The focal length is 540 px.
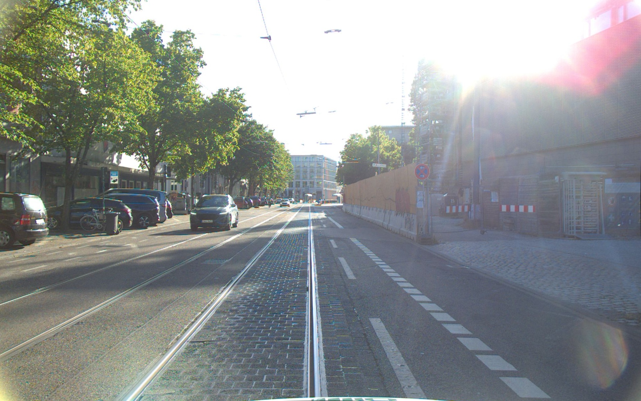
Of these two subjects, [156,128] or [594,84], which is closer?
[156,128]

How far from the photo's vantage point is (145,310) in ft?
23.1

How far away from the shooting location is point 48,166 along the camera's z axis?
3083 centimetres

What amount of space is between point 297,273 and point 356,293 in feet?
7.83

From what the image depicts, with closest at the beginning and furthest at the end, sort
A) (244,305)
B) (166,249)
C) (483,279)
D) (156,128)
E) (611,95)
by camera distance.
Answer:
1. (244,305)
2. (483,279)
3. (166,249)
4. (156,128)
5. (611,95)

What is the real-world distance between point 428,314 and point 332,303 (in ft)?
4.53

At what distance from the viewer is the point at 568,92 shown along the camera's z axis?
41135mm

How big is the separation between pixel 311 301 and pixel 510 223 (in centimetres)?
1937

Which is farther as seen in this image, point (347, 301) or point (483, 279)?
point (483, 279)

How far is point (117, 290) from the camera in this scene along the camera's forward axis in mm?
8678

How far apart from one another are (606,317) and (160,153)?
31047mm

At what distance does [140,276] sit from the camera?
10155 millimetres

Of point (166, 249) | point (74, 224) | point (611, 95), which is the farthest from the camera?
point (611, 95)

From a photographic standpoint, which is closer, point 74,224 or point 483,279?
point 483,279

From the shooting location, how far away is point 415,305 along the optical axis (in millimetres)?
7905

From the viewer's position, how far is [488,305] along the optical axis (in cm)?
813

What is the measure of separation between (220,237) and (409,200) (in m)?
8.36

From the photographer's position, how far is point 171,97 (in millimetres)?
30913

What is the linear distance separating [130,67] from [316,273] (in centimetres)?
1581

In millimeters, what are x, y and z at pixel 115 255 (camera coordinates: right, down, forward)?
(-5480, 1455, 14065)

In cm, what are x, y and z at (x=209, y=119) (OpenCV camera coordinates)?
(-706, -447, 3264)

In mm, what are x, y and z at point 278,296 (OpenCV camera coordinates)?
(-730, 1449, 8265)

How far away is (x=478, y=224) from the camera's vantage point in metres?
27.5
